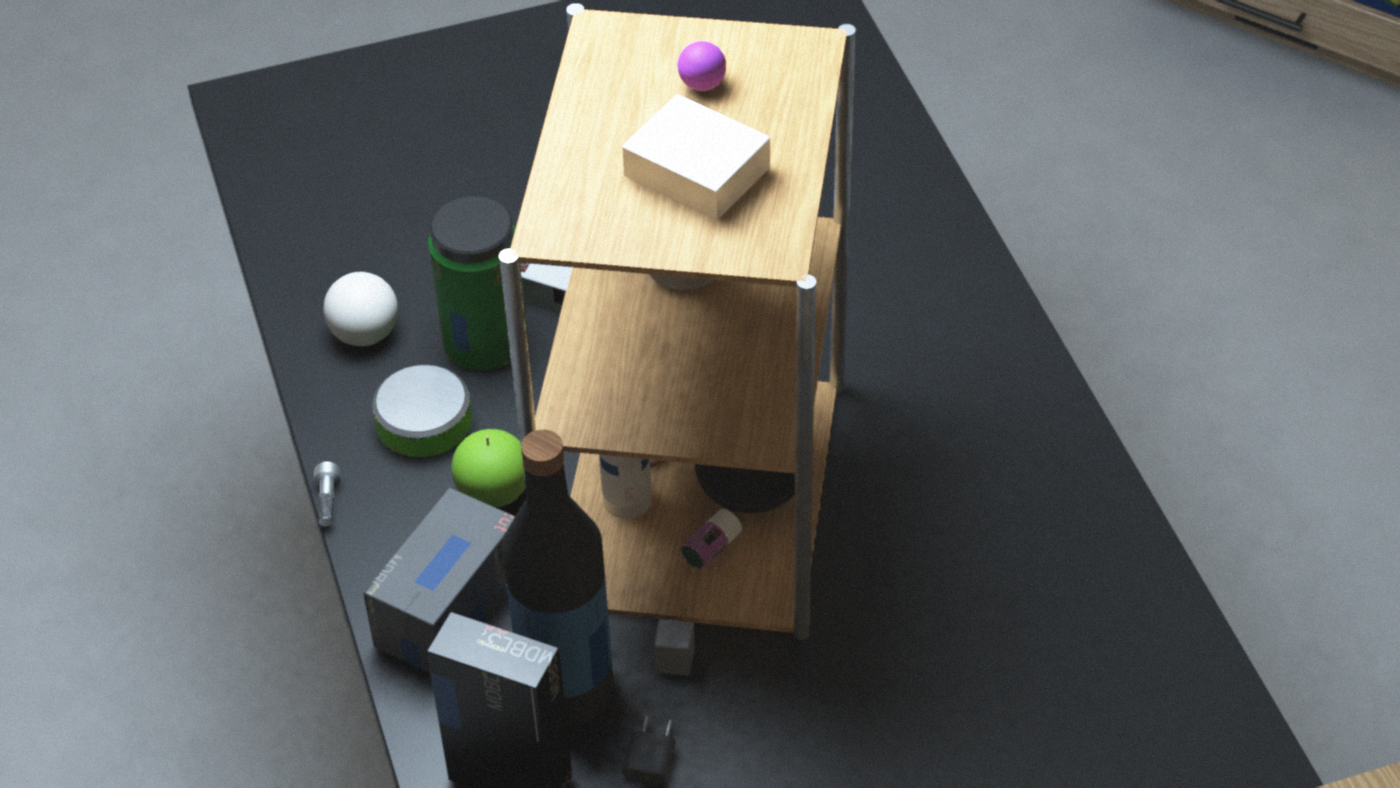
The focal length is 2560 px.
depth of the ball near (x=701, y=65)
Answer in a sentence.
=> It's roughly 1.90 m from the lens.
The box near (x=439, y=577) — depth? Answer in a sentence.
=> It's roughly 2.05 m from the lens.
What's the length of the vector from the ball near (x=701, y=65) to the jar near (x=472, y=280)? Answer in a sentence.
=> The distance is about 0.39 m.
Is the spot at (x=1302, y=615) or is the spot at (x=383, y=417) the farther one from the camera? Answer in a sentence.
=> The spot at (x=1302, y=615) is the farther one.
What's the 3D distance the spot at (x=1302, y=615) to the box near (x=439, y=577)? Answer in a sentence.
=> It comes to 1.38 m.
